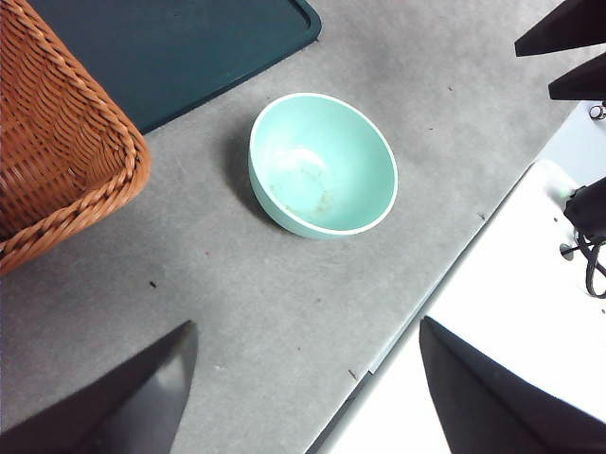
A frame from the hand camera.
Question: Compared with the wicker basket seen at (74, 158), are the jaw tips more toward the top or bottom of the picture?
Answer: bottom

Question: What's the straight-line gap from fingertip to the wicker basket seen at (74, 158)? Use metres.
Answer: 0.244

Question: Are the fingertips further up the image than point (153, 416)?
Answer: yes

